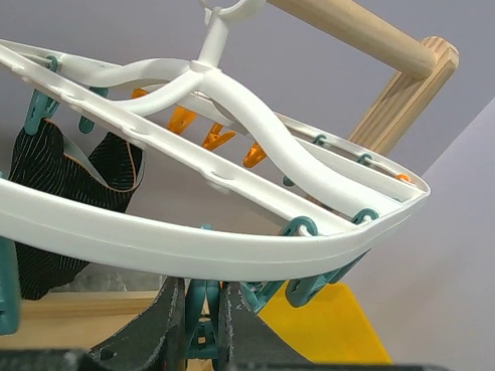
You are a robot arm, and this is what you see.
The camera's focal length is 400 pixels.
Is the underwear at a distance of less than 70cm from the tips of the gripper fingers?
yep
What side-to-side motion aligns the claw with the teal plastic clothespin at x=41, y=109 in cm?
17.0 to the left
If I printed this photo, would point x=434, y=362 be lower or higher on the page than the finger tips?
lower
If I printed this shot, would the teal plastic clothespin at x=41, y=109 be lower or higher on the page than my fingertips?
higher
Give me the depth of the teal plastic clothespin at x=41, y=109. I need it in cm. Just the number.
36.9
